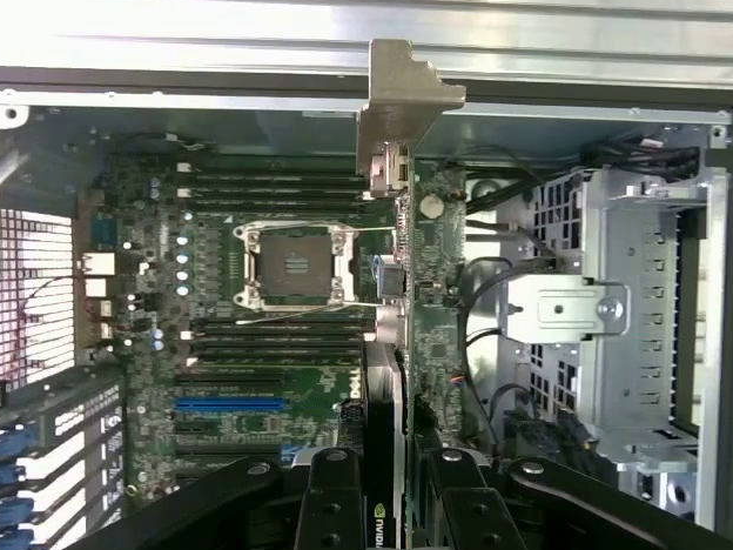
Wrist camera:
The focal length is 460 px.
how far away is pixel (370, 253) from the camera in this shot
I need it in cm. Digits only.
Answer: 39.2
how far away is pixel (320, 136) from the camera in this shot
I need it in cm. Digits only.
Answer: 33.3
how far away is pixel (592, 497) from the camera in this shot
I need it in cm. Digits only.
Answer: 8.7
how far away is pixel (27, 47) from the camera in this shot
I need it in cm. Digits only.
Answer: 39.1
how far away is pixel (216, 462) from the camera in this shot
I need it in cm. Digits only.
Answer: 39.0
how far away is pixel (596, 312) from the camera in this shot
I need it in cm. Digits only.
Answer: 32.0
